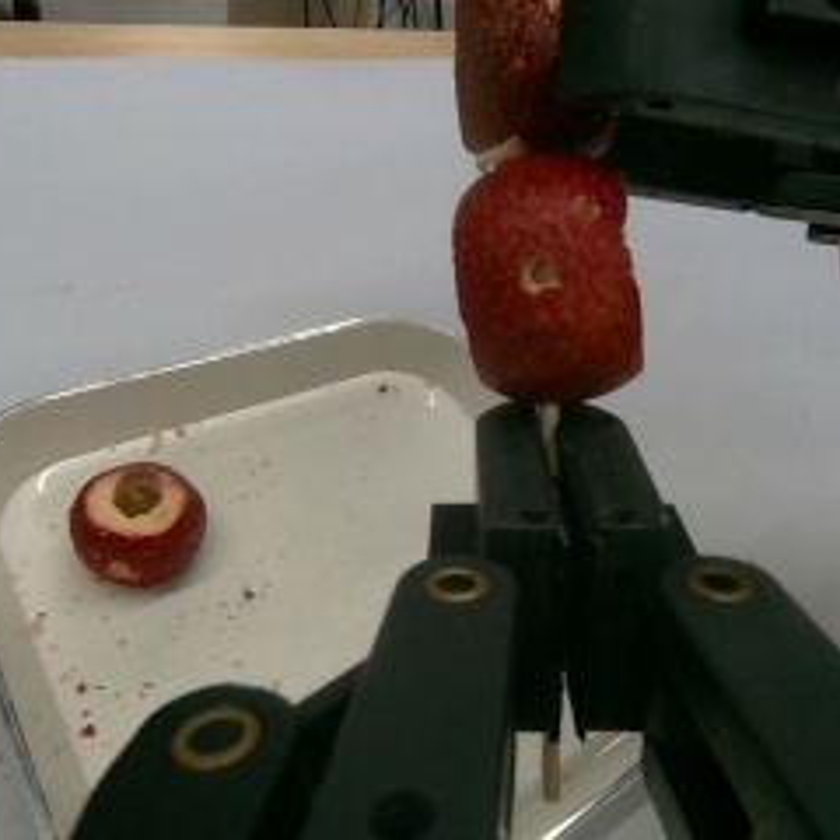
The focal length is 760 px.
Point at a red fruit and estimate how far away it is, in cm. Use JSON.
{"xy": [544, 281], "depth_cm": 7.7}
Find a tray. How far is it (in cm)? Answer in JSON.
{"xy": [309, 425], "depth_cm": 22.7}
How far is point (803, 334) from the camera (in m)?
0.342
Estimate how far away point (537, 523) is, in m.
0.076
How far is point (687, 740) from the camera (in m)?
0.067
